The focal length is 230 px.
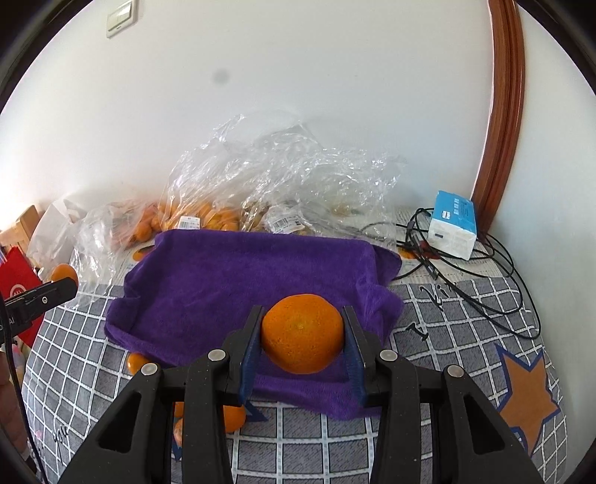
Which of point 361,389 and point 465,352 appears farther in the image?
point 465,352

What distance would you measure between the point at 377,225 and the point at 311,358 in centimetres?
33.0

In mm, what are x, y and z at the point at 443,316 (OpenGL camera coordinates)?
(185, -83, -252)

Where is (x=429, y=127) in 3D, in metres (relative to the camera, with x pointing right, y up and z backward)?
(0.251, 0.249, -0.355)

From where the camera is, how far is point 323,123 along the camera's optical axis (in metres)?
0.365

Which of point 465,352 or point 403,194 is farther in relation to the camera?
point 403,194

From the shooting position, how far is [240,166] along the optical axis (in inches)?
14.93

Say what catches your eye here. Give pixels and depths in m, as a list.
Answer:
- desk (440,335): 0.232 m
- rougher-skinned mandarin (302,333): 0.092 m

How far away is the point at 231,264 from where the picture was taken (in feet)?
1.088

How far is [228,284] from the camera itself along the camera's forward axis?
0.991 ft

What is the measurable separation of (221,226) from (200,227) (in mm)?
38

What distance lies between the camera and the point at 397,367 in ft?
0.221

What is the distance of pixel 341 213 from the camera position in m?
0.390

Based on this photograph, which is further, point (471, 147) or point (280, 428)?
point (471, 147)

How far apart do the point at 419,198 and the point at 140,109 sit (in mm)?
637

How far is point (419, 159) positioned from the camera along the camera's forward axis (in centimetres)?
40.0

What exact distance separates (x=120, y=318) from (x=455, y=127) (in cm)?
66.7

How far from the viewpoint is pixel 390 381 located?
0.063m
